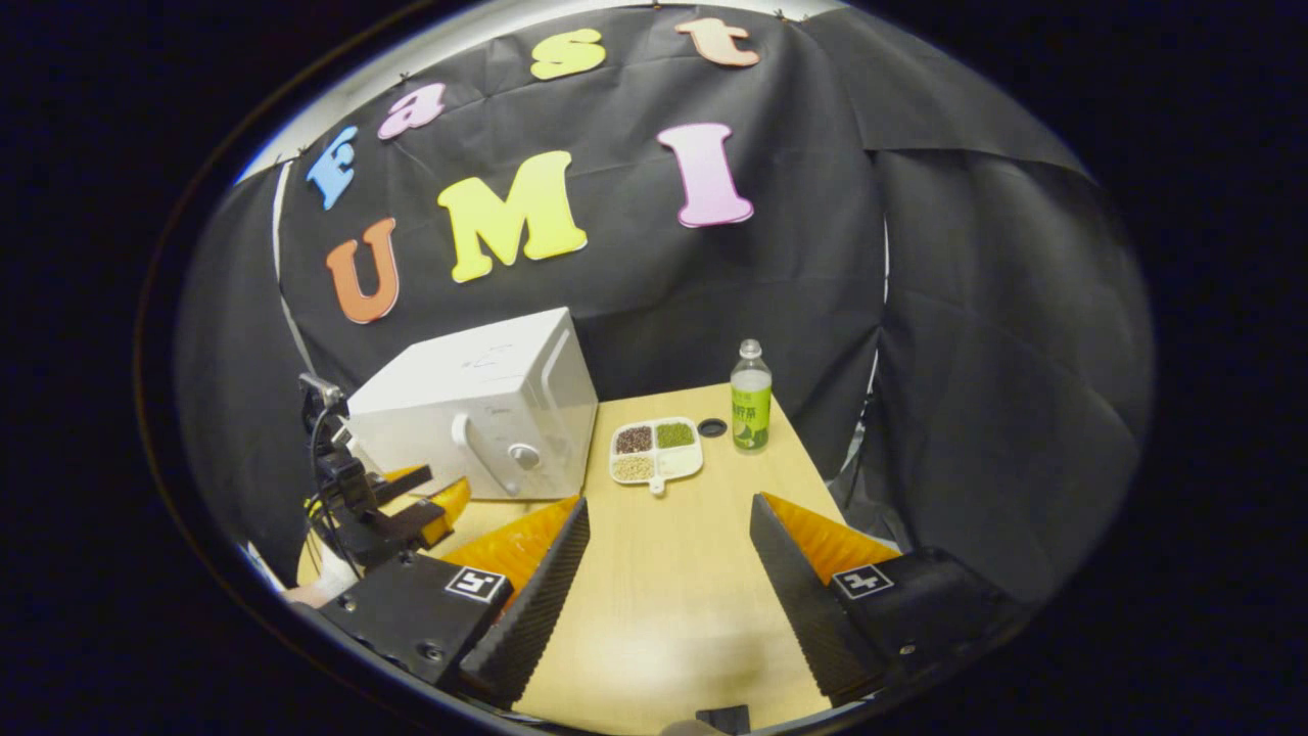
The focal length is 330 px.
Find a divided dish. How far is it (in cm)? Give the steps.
Position in the image: (655, 451)
Endpoints: (609, 464), (702, 449)
Size in pixels = √((702 - 609)² + (464 - 449)²) = 94 px
True size ≈ 16.5 cm
Distance = focal length × true size / size in pixels = 330 × 16.5 / 94 = 57.9 cm
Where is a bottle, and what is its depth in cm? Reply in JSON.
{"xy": [753, 410], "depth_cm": 47.0}
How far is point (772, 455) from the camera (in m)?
0.508
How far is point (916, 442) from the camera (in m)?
0.673
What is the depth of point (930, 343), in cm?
57.5
